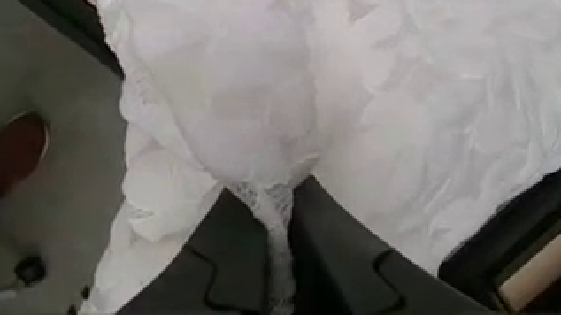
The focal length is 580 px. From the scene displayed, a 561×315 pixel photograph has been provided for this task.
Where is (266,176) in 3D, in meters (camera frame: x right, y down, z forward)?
(-0.003, 0.003, 0.100)

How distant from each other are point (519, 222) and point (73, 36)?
9.13 inches

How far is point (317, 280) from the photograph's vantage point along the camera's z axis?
76mm

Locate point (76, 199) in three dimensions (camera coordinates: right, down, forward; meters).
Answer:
(-0.428, 0.088, 1.177)

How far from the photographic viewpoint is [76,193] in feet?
3.847

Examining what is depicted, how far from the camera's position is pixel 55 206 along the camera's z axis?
1.182 metres

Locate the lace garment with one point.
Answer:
[255, 163]

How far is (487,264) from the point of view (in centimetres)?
30.0

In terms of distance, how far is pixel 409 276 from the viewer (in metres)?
0.070

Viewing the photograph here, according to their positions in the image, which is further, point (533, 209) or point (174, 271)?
point (533, 209)

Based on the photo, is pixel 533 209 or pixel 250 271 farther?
pixel 533 209

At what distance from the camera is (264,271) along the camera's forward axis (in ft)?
0.236

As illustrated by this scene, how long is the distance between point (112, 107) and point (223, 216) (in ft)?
3.540

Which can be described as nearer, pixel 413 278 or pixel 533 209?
pixel 413 278

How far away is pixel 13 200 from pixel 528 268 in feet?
3.648

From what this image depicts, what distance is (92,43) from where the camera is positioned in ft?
0.875

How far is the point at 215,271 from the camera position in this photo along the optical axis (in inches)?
2.69
